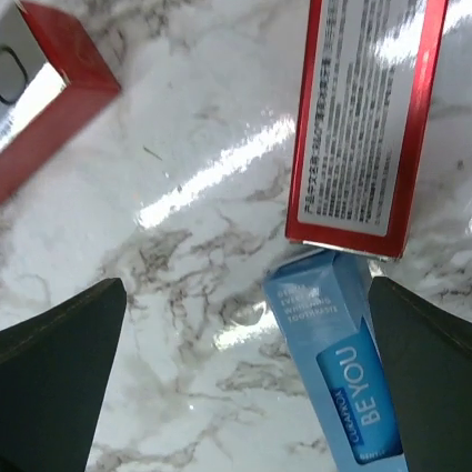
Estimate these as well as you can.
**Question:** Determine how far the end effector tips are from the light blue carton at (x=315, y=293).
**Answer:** around 5.8 centimetres

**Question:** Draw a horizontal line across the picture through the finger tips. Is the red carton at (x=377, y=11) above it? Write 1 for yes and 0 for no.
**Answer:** 1

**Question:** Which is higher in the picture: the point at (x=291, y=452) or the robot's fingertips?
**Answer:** the robot's fingertips

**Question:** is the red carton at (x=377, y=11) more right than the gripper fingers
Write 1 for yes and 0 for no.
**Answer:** 1

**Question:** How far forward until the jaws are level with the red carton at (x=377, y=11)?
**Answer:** around 7.4 centimetres

